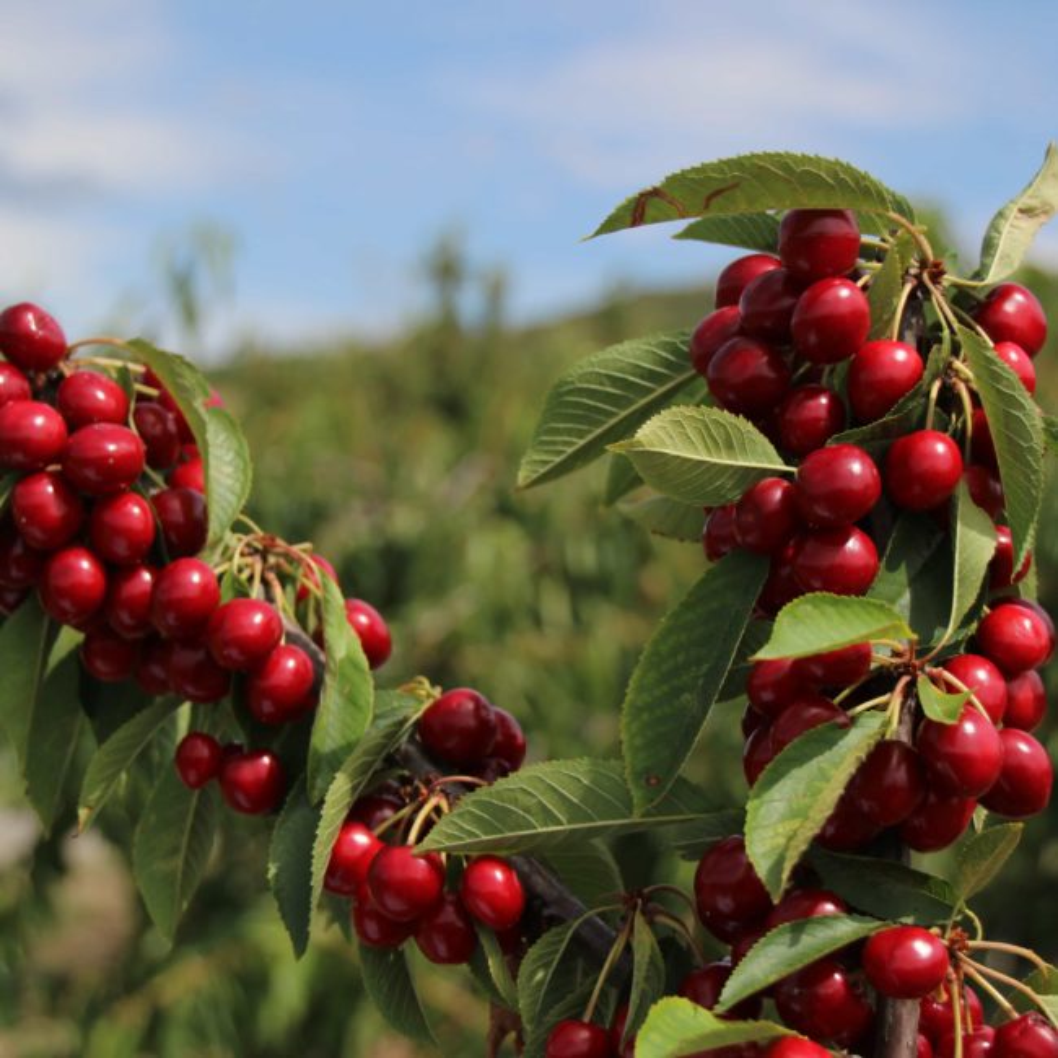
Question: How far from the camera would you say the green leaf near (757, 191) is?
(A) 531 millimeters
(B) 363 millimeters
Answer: A

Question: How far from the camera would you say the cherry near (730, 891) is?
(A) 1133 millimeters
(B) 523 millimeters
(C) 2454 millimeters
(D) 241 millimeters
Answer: B

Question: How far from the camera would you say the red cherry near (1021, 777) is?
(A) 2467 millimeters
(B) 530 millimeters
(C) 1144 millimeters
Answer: B

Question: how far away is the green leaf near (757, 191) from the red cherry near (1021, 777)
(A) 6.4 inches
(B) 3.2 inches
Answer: A

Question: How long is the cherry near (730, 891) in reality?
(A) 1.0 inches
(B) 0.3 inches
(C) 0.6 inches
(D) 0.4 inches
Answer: A

